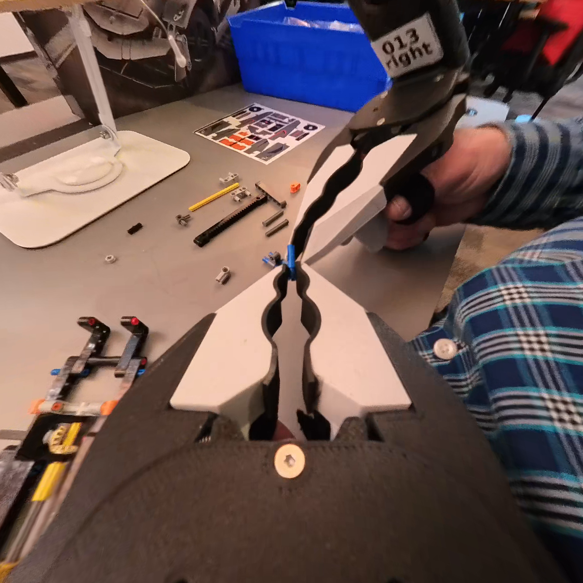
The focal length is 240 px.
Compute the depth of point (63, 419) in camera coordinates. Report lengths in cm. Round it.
around 15 centimeters
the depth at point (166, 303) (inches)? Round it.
around 8 inches
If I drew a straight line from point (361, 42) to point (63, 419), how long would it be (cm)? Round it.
around 55 centimeters
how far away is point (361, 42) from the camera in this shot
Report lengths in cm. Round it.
around 36 centimeters
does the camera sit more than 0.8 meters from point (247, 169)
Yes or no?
no
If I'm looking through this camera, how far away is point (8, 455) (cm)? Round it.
around 14 centimeters
